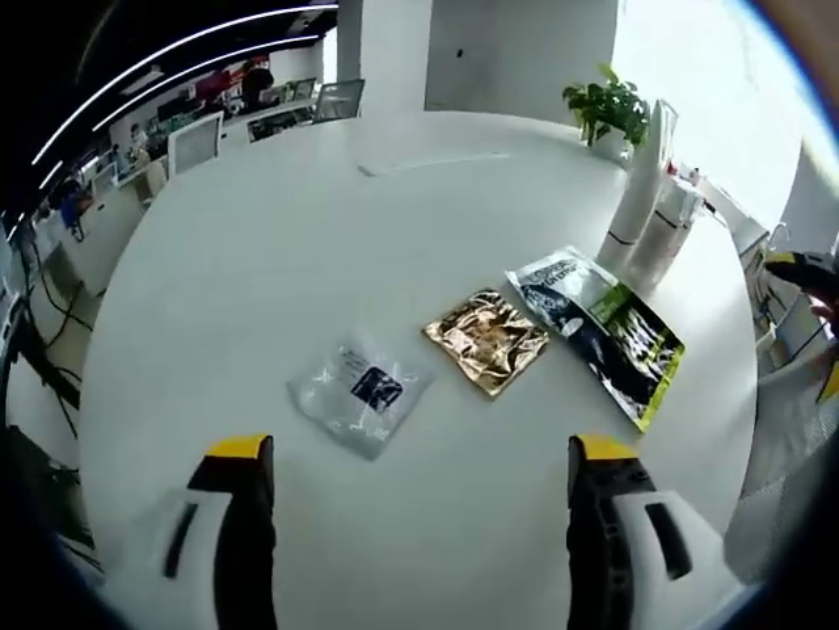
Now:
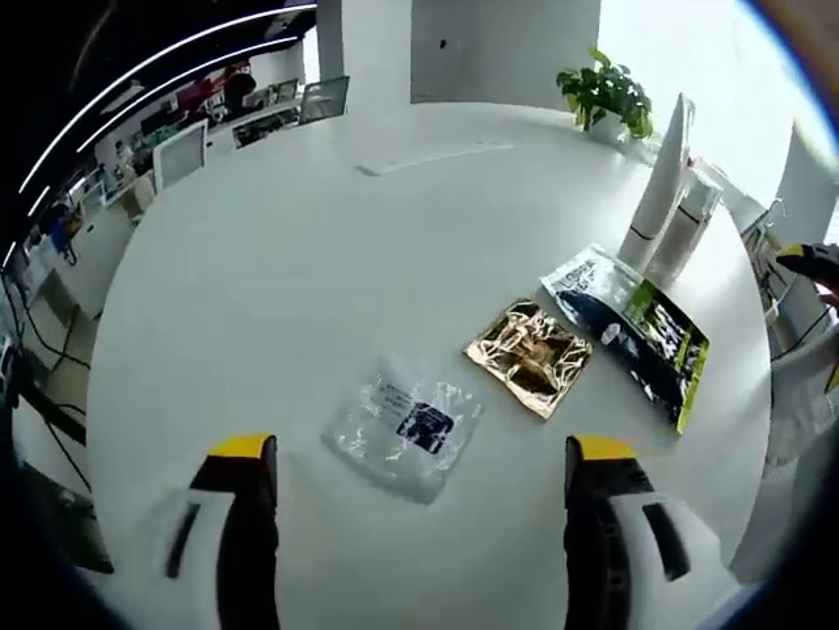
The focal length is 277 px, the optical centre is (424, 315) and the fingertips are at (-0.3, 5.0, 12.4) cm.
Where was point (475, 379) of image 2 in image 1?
[429, 354]
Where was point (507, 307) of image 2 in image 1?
[471, 295]
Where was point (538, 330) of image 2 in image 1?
[497, 317]
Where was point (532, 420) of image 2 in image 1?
[481, 395]
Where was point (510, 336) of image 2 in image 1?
[468, 320]
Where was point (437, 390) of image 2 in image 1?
[393, 359]
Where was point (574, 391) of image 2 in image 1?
[528, 375]
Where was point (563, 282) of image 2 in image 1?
[530, 278]
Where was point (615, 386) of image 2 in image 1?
[573, 376]
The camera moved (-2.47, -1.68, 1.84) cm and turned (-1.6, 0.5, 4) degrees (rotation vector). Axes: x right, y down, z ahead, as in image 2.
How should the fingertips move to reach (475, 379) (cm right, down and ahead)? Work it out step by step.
Same point in image 1: (429, 354)
Lens distortion: small
With the camera's turn undone = (429, 354) rotated by (1.6, -0.5, -4) degrees = (429, 346)
Shift in x = 429 - 475 = -46 px
Pixels from centre = 429 - 424 = 5 px
Depth = (focal length * move right - pixels from centre * move ahead) / shift = (277 * (-2.47) - 5 * 1.84) / (-46) = (-684.19 - 9.2) / (-46) = -693.39 / (-46) = 15.1 cm
Right of the camera = (x - centre x) * depth / focal length = (475 - 424) * 15.1 / 277 = 2.8 cm
Down from the camera = (y - centre y) * depth / focal length = (379 - 315) * 15.1 / 277 = 3.5 cm
Offset = (right, down, depth) - fingertips = (2.8, 3.5, 15.1) - (-0.3, 5.0, 12.4) = (3.1, -1.5, 2.7) cm
Between the fingers? no
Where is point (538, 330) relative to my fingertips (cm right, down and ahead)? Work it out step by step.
Same point in image 1: (497, 317)
Lens distortion: too large to triangulate
Depth by eye ≈ 16.7 cm
Right of the camera ≈ 7.3 cm
Down from the camera ≈ 0.9 cm
Offset = (right, down, depth) - fingertips = (7.3, 0.9, 16.7) - (-0.3, 5.0, 12.4) = (7.6, -4.1, 4.3) cm
Between the fingers? no
